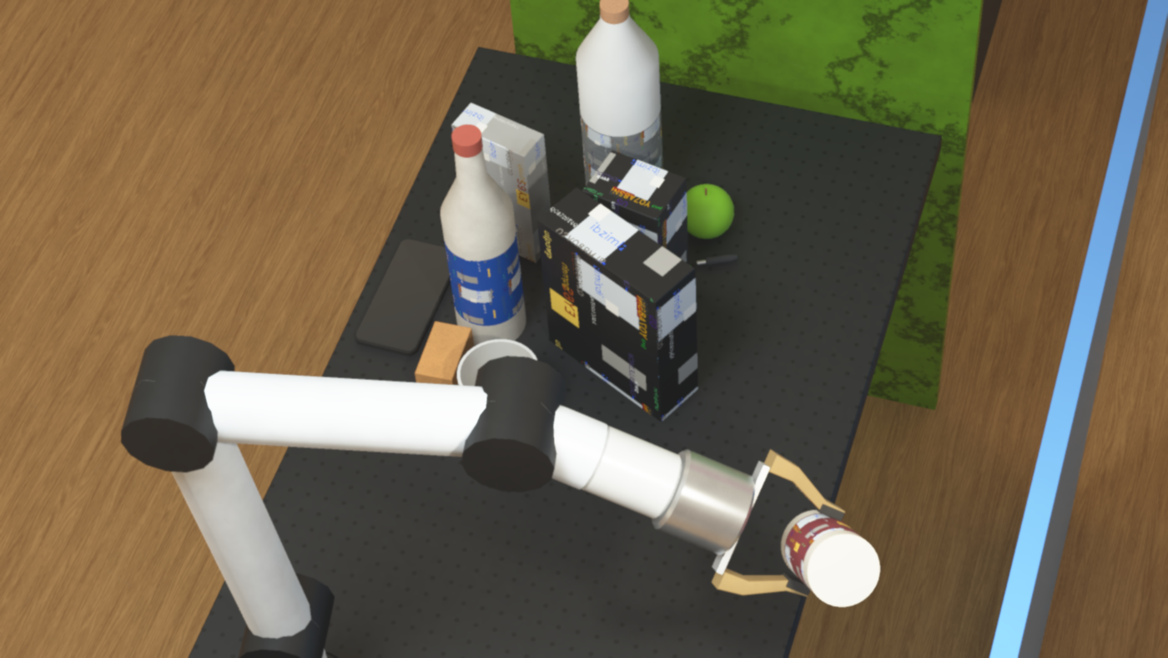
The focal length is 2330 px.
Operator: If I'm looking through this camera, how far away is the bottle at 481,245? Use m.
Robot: Approximately 2.41 m.
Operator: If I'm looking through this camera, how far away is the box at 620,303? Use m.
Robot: Approximately 2.37 m.
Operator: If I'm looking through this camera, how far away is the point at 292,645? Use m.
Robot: Approximately 2.12 m.
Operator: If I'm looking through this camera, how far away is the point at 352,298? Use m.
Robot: Approximately 3.53 m.
